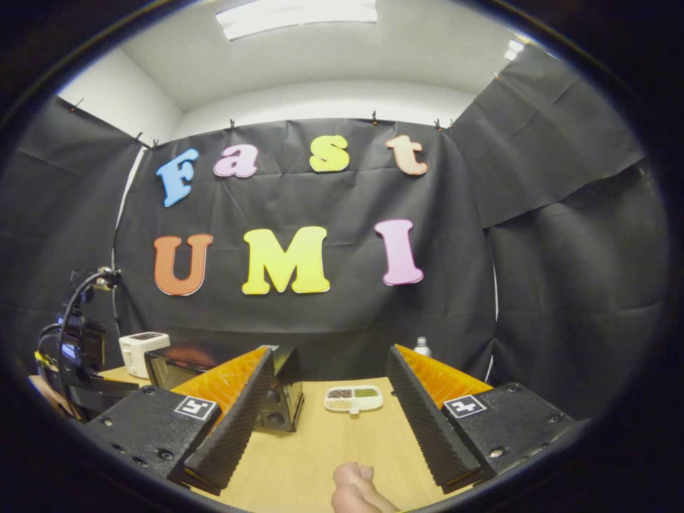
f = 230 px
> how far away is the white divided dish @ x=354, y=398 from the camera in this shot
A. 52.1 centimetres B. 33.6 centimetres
A
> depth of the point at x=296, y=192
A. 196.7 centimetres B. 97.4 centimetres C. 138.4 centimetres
B
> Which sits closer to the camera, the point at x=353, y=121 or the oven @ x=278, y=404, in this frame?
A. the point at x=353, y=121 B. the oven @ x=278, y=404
B
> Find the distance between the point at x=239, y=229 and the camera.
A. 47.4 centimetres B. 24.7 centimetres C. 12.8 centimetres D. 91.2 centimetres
D
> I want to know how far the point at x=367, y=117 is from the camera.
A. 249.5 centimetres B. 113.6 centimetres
B
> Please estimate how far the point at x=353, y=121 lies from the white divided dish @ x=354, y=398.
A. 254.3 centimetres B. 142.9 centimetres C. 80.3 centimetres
B
